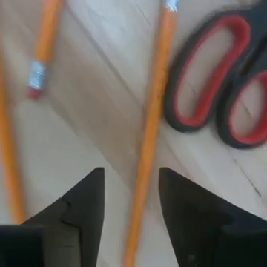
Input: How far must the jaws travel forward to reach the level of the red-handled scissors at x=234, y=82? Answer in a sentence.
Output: In the pointing direction, the distance still to close between the jaws and the red-handled scissors at x=234, y=82 is 43 mm.
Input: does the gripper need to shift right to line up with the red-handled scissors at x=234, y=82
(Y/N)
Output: Y
